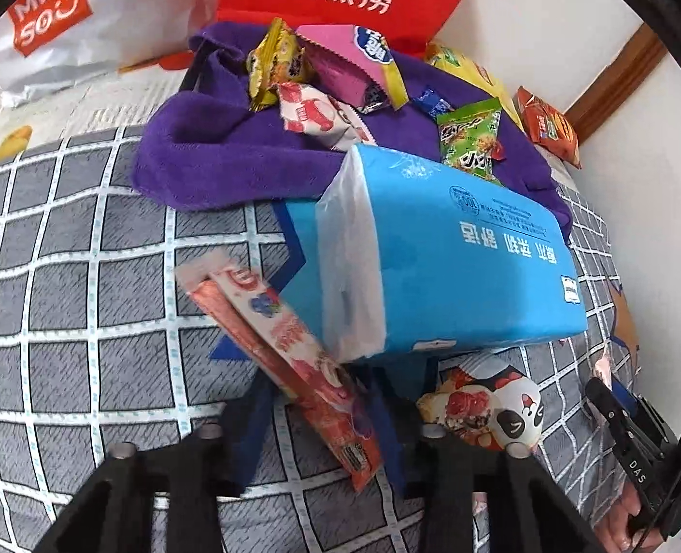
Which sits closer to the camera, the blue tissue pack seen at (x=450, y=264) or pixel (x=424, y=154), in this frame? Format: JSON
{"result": "blue tissue pack seen at (x=450, y=264)"}
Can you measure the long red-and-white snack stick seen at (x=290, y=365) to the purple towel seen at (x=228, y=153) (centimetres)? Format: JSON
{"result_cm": 9.2}
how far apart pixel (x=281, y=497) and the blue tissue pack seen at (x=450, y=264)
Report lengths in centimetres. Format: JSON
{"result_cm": 11.5}
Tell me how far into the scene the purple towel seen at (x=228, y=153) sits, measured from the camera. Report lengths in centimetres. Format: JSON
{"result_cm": 11.5}
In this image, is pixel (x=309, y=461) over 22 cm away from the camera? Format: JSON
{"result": false}
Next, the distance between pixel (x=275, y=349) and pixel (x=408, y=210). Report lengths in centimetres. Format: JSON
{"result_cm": 6.8}
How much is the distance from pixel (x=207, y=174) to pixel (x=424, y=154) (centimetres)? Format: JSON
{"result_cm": 16.9}
